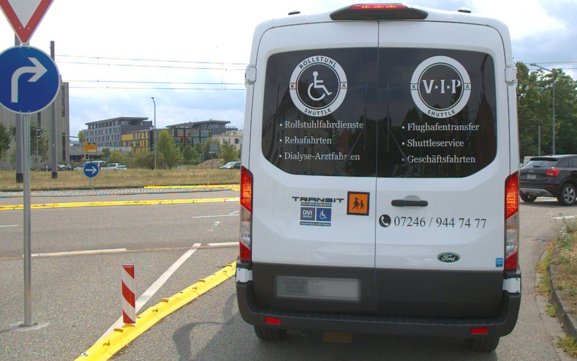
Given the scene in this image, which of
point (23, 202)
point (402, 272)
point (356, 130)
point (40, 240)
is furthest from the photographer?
point (23, 202)

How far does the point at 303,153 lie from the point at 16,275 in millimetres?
5474

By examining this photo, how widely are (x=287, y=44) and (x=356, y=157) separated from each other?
885 mm

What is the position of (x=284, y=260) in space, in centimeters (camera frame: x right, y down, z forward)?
(-3, 51, 389)

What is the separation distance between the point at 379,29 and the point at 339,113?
0.61m

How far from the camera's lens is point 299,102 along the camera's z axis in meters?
3.81

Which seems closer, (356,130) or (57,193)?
(356,130)

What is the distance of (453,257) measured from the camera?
371 centimetres

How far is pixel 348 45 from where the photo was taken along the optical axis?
154 inches

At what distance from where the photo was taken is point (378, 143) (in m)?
3.78

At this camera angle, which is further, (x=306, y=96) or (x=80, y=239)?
(x=80, y=239)

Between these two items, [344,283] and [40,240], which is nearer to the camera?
[344,283]

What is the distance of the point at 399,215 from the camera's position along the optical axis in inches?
148

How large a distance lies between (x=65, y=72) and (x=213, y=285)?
2804mm

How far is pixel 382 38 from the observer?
12.5ft

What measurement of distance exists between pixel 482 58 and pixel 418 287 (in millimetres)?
1496

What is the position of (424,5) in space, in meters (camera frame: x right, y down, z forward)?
(0.91, -1.12, 3.82)

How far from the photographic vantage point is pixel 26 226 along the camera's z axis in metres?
13.0

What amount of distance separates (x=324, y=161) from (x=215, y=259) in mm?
5286

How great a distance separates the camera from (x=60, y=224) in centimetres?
1352

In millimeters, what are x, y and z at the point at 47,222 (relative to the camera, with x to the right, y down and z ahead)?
(-5561, 917, 13745)

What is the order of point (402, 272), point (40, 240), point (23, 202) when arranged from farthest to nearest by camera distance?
point (23, 202) → point (40, 240) → point (402, 272)

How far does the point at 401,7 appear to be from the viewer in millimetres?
3792
